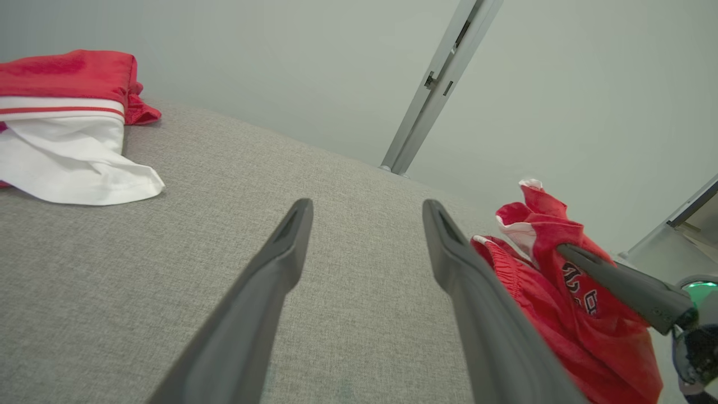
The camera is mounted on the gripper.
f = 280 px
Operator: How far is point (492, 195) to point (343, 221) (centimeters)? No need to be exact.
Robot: 68 cm.
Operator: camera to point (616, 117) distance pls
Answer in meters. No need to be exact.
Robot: 0.69 m.
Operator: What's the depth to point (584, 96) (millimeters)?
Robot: 660 mm.
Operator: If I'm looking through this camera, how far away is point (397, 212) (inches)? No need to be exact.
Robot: 13 in.
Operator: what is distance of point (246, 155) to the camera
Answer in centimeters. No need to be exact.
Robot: 31 cm.
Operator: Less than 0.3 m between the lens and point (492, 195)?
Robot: Nope.
